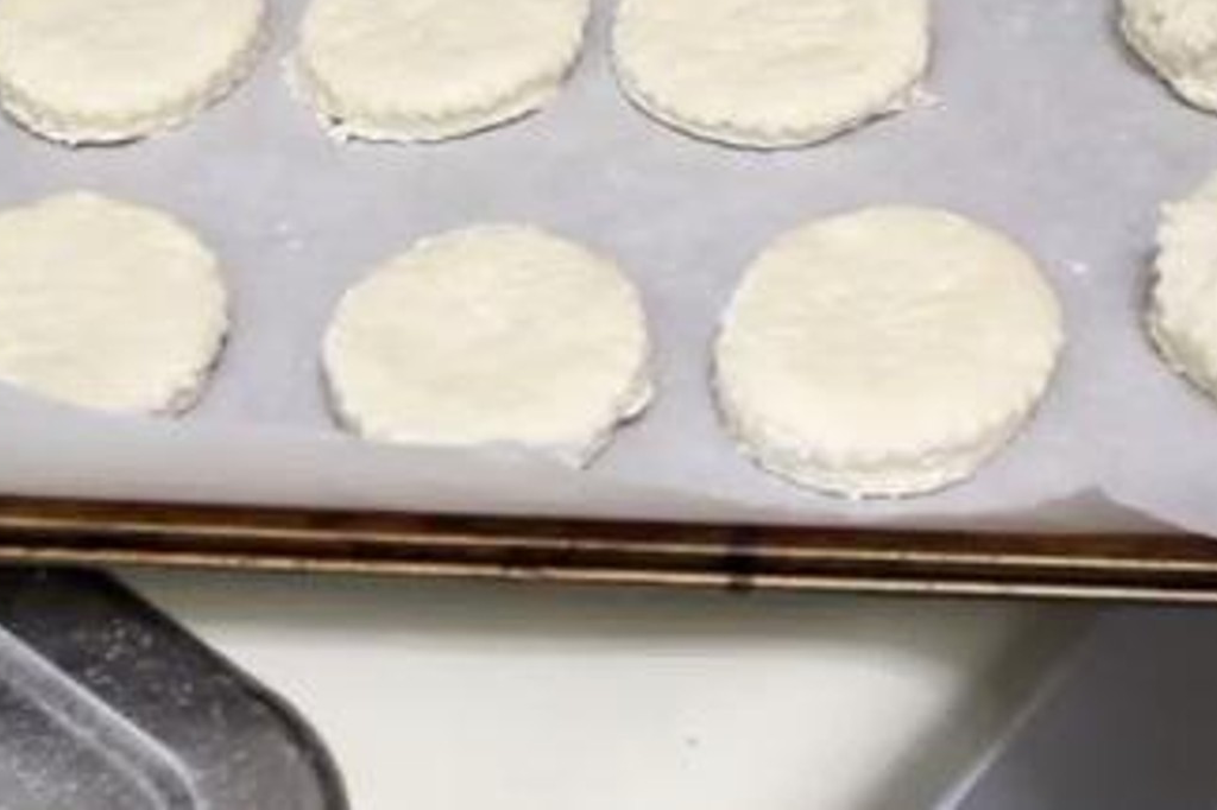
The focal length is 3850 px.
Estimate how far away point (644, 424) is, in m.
0.73
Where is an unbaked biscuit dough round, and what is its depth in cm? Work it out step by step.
Location: (886, 350)
Endpoints: (716, 393), (1057, 307)
Span in the image = √((1057 - 716)² + (393 - 307)²) = 352 px
Actual span ≈ 6.6 cm
Distance = focal length · actual span / span in the image = 3850 · 6.6 / 352 = 72.2 cm
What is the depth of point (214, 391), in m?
0.75
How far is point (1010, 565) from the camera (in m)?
0.67
